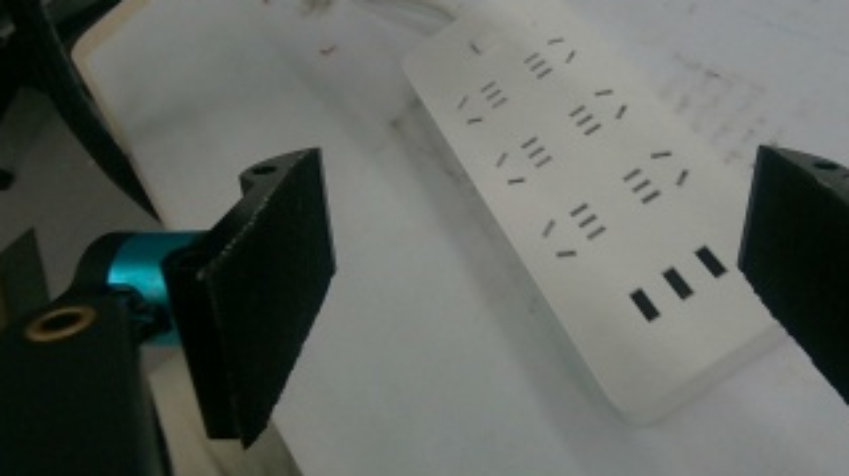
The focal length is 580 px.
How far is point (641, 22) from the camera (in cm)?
29.9
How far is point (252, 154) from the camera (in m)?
0.359
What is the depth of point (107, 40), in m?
0.501
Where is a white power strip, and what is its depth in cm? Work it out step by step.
Location: (609, 194)
Edge pixels: (514, 245), (692, 135)
Size in the image = √((692 - 514)² + (245 - 135)²) = 209 px
Real size ≈ 8.2 cm
Depth = focal length × real size / size in the image = 580 × 8.2 / 209 = 22.8 cm
